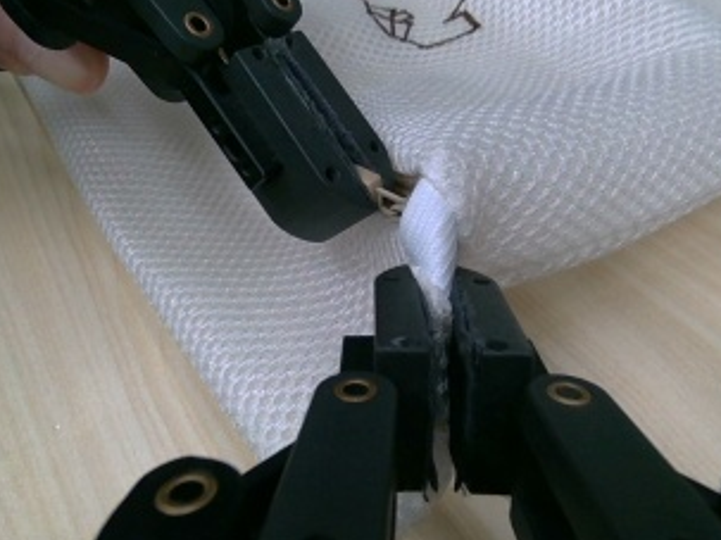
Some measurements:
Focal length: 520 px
(1) Tell me how far into the scene pixel <222, 505> sits, measured from the camera. Measure in cm.
Solution: 5.5
(2) Pick the farther one: pixel <517, 450> or pixel <239, 405>.
Solution: pixel <239, 405>
(3) camera distance: pixel <305, 315> less than pixel <379, 27>? True or false?
Solution: true
(4) Tell me if pixel <251, 336> is nearer to the camera than 30 cm. True or false?
Solution: true
(5) Tell me the distance between pixel <379, 27> and pixel <517, 450>. Measure in cm.
Solution: 17.9
(6) Tell me the distance from the viewpoint to pixel <646, 212>. Measure in cm.
Solution: 13.5
(7) Give me the direct distance from pixel <646, 212> to pixel <305, 315>. Measure in cm.
Solution: 9.5
